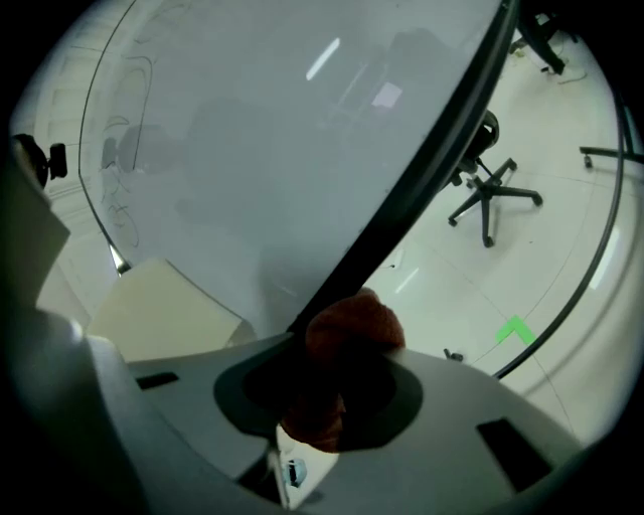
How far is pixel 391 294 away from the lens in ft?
3.760

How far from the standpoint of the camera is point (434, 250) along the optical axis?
96.3cm

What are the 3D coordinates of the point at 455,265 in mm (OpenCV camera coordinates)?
(838, 62, 753)

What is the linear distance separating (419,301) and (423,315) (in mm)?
110

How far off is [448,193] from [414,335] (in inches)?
46.84

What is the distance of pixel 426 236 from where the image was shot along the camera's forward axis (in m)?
1.103

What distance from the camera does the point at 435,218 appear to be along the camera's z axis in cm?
108.7

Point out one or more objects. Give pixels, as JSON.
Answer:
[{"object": "cloth", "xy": [352, 323]}]

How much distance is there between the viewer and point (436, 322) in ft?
2.270

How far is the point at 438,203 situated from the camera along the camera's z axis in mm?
1118

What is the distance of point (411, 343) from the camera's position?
747mm

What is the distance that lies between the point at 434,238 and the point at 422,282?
0.363 meters

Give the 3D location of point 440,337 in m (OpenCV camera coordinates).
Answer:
(0.638, 0.435, 0.619)

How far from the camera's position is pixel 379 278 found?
4.577ft
